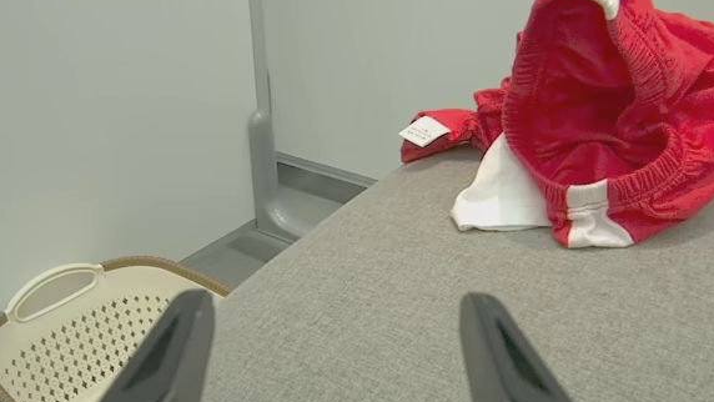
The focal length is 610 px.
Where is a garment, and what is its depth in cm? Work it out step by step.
Position in the image: (621, 112)
Edges: (514, 59), (699, 210)
Size in the image = √((699 − 514)² + (210 − 59)²) = 239 px
Real size ≈ 12.9 cm
Distance from the camera = focal length × real size ÷ size in the image = 610 × 12.9 ÷ 239 = 32.9 cm
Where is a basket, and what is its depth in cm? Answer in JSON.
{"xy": [49, 356], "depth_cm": 70.6}
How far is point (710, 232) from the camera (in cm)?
34.5
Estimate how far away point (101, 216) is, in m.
0.728
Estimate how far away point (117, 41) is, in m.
0.666
